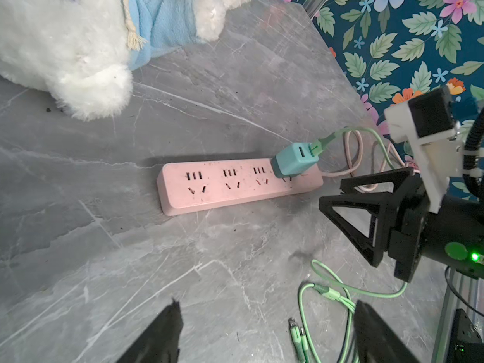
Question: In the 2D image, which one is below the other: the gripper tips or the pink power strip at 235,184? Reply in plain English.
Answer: In the 2D image, the gripper tips are below the pink power strip at 235,184.

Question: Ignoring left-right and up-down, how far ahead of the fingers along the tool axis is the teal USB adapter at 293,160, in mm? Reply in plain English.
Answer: The remaining forward travel before the fingers are even with the teal USB adapter at 293,160 is 216mm.

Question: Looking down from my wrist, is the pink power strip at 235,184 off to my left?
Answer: Yes

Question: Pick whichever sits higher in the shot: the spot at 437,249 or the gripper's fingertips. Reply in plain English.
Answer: The spot at 437,249 is higher in the shot.

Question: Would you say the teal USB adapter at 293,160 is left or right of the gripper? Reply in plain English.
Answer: The side of the gripper that the teal USB adapter at 293,160 is on is the right.

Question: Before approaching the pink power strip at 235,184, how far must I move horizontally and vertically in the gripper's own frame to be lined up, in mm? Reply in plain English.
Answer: To line the gripper up with the pink power strip at 235,184 in its own frame, it should move 41mm to the left and 57mm down.

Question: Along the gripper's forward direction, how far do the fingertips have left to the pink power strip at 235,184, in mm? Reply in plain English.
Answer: The along-axis distance from the fingertips to the pink power strip at 235,184 works out to 189mm.

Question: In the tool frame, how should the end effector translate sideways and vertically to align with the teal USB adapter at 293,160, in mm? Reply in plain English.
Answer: To center the teal USB adapter at 293,160 on the tool axis, the gripper moves 24mm to the right and 42mm down.

